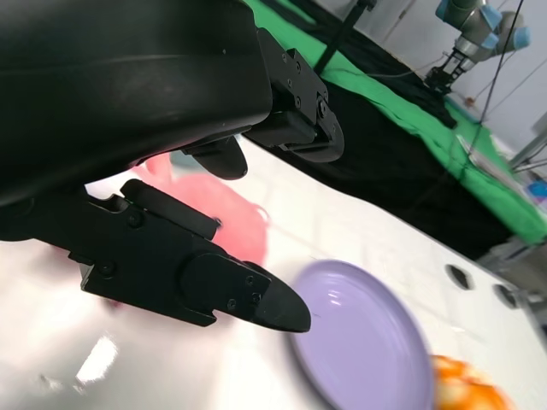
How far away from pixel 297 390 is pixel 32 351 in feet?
0.733

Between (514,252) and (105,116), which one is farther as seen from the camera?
(514,252)

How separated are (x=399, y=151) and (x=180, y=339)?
761mm

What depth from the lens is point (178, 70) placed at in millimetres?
67

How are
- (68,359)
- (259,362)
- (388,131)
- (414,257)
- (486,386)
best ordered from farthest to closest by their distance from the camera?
(388,131) > (414,257) > (486,386) > (259,362) > (68,359)

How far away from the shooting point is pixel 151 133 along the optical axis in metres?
0.065

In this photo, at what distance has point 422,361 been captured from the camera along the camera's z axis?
0.413 metres

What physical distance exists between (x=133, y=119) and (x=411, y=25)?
199.5 cm

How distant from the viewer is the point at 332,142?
6.09 inches

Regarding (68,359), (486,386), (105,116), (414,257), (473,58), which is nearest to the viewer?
(105,116)

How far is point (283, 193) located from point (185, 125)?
1.551 ft

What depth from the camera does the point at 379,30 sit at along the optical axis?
1732mm

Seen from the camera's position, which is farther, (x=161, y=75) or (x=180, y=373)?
(x=180, y=373)

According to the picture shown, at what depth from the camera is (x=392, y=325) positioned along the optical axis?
44.5 cm

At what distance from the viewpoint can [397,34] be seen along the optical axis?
5.708ft

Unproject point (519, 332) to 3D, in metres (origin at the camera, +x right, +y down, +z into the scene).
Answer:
(0.461, 0.245, 0.641)

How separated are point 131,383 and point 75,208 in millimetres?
235

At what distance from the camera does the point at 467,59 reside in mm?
1174

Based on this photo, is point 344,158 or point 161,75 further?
point 344,158

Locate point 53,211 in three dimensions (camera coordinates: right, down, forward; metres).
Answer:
(-0.048, 0.001, 0.071)

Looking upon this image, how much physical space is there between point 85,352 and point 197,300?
21.9 centimetres

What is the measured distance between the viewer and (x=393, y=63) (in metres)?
1.133

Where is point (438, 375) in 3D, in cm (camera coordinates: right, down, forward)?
(19.8, 21.1, 41.5)
